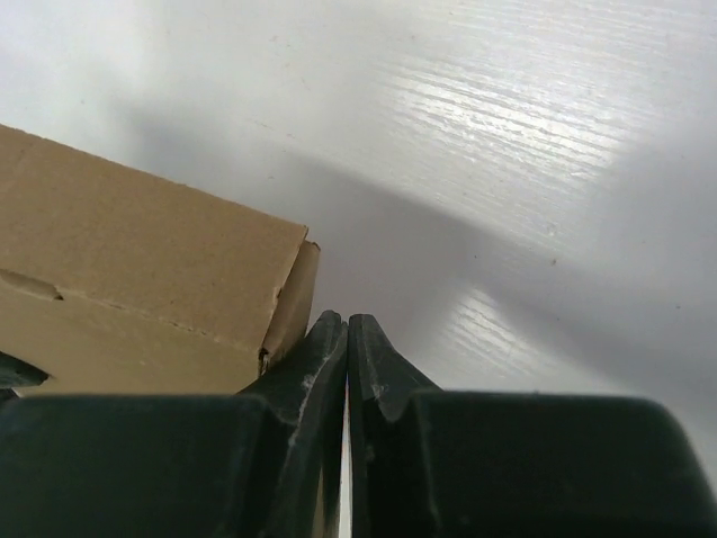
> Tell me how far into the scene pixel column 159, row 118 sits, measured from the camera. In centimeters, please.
28.4 centimeters from the camera.
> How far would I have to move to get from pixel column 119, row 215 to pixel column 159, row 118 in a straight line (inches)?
That's roughly 8.8 inches.
